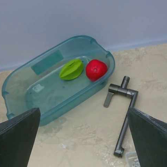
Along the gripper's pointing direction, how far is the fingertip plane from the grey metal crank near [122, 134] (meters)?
0.092 m

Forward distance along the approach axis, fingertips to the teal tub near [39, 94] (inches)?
11.1 in

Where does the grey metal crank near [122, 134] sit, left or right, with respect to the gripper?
right

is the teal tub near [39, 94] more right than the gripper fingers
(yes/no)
no

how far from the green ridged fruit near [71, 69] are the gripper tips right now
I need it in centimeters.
40.0 cm

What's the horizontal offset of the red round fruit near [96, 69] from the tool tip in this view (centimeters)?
right 4.0 cm

